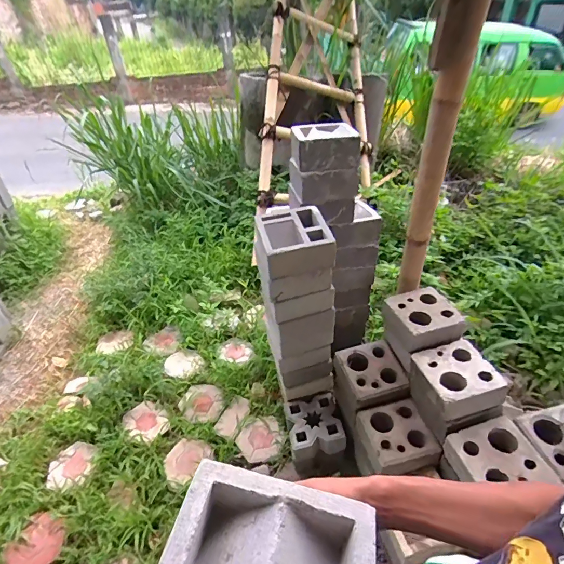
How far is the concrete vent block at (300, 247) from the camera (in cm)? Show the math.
Edge pixels: (254, 243), (335, 243)
Actual size ~ 25.0 cm
Size in pixels = 335 - 254 = 81 px
Focal length ~ 380 px
Depth = focal length * actual size / size in pixels = 380 * 25.0 / 81 = 117.3 cm
